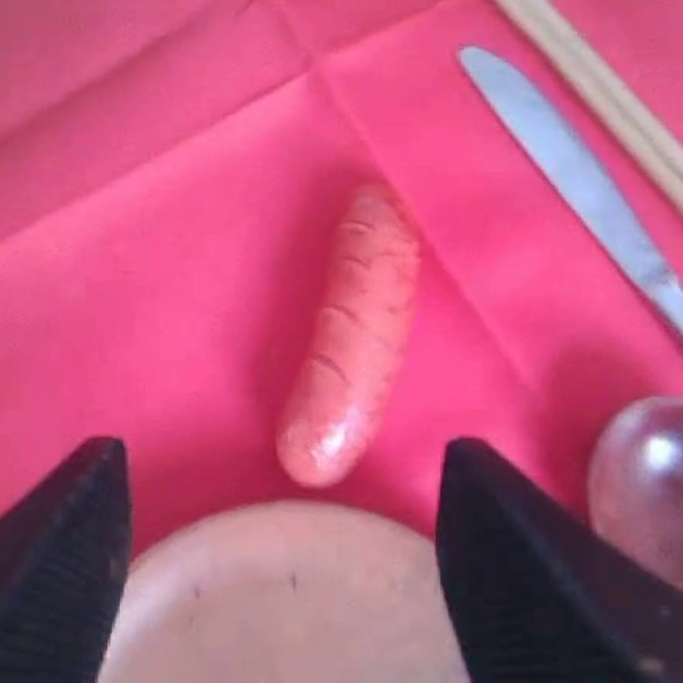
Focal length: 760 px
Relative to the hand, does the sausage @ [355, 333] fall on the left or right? Right.
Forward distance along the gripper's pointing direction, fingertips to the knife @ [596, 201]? Approx. 139 millimetres.
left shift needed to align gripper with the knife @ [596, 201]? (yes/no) No.
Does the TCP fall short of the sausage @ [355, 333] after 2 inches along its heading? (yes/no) Yes.
